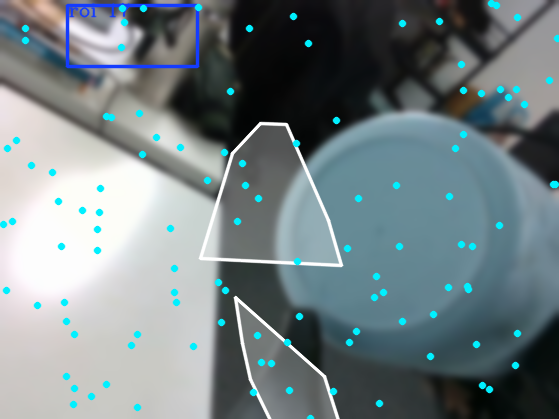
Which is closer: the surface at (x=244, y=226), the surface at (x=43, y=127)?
The surface at (x=43, y=127).
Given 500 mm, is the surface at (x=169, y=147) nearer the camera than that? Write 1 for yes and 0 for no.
0
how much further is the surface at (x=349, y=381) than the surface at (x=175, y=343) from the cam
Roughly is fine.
About 1424 mm.
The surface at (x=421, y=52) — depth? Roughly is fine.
About 3618 mm.
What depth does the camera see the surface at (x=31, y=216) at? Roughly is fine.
About 639 mm.
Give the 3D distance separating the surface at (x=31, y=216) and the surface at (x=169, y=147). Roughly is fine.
About 330 mm.
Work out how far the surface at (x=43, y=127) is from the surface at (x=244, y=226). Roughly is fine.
About 1604 mm.
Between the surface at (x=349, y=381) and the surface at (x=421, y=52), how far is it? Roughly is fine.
About 2444 mm.
